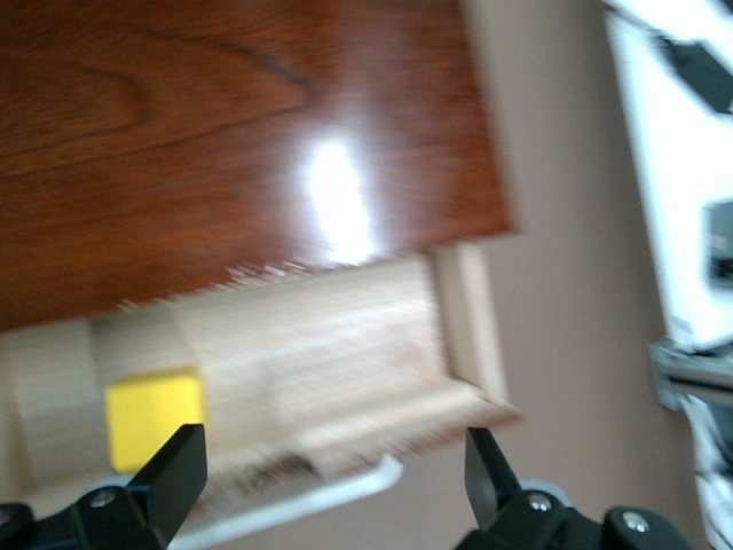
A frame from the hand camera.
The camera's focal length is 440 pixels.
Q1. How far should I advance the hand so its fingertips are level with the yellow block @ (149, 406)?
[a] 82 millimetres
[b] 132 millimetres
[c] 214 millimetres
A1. a

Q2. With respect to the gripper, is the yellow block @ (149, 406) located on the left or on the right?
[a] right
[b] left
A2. b

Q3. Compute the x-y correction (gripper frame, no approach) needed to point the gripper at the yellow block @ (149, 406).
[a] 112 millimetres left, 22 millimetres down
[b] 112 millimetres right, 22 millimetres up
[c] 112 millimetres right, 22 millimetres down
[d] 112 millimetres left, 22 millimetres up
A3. a

